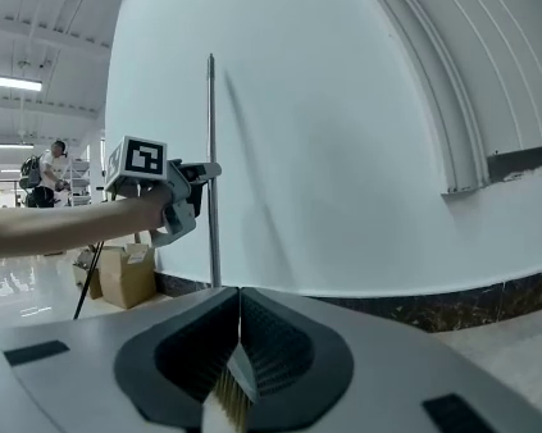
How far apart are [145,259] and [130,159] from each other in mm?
684

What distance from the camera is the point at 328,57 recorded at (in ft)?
1.176

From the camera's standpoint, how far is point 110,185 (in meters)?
0.221

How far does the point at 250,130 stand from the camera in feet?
1.556

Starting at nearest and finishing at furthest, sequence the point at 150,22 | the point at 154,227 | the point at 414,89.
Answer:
the point at 154,227, the point at 414,89, the point at 150,22

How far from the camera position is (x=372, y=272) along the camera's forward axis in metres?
0.415

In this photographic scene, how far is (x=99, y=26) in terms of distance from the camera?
1.173 m

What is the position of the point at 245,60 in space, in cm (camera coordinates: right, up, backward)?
(-6.3, 44.3, -44.2)

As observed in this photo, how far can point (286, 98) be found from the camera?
16.52 inches

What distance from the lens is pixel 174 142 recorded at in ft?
2.009

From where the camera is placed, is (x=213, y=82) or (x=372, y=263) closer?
(x=372, y=263)

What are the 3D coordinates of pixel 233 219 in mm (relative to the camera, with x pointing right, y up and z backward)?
(-105, -10, -544)

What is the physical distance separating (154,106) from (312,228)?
0.789 metres

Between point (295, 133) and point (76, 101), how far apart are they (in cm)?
508.5

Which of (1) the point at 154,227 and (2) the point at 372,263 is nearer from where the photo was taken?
(1) the point at 154,227

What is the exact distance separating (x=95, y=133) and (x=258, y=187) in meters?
5.526

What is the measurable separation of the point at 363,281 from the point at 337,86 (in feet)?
1.440

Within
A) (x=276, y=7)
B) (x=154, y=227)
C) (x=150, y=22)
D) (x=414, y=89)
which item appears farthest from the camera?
(x=150, y=22)

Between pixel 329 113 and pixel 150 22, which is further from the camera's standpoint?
pixel 150 22

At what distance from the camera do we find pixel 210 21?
462 millimetres

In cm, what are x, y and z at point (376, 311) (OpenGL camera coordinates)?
(24.2, -22.2, -41.5)

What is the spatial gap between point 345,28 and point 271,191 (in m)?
0.448

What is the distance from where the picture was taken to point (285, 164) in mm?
454
